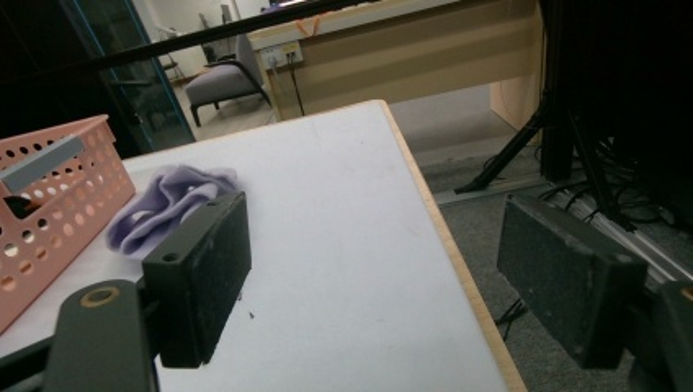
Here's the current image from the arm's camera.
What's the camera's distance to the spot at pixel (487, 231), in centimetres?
122.2
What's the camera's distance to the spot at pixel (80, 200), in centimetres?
29.8
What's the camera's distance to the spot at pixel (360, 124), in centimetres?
39.4
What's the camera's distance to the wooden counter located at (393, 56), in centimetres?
154.8
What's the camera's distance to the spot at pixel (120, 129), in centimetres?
151.4
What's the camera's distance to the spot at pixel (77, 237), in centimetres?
28.8
